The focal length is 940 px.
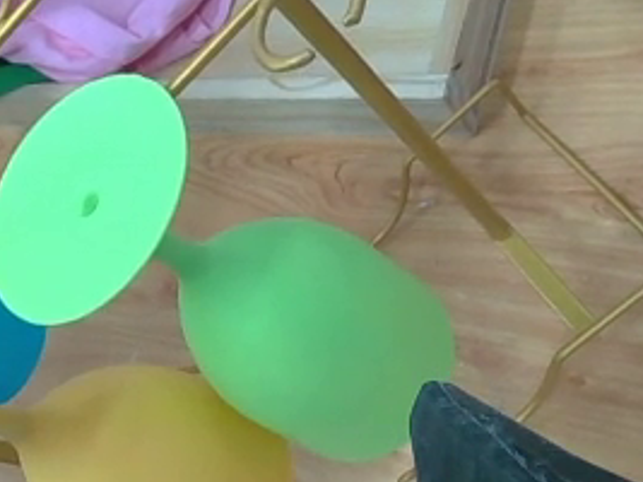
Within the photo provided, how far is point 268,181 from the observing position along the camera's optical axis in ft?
2.18

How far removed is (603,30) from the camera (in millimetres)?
586

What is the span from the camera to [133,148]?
25.4 cm

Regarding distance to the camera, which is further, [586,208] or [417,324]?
[586,208]

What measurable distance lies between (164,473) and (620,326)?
28.8 centimetres

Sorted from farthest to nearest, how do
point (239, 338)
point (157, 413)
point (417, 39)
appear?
point (417, 39)
point (157, 413)
point (239, 338)

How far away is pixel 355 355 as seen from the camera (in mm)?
321

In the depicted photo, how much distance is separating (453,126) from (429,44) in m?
0.07

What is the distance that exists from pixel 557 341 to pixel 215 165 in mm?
284

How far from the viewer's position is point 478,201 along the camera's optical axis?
493mm

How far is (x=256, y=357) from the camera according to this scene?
306 mm

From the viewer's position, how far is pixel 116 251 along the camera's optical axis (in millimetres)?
241

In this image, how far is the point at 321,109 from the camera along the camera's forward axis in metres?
0.62

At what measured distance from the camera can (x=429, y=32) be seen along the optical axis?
63.6cm

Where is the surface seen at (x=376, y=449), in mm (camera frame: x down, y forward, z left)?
(77, 348, -20)

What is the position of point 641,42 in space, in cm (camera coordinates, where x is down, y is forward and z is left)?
(-11.3, 57.2, -18.0)

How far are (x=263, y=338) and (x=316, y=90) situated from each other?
0.33m

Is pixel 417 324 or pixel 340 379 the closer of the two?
pixel 340 379

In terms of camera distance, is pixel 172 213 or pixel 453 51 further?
pixel 453 51

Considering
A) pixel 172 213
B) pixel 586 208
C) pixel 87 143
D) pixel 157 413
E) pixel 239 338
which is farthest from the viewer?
pixel 586 208

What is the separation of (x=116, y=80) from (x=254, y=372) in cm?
10.5

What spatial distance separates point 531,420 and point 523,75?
21.1cm

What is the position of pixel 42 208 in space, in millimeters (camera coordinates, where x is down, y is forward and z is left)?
(-10, 265, 81)
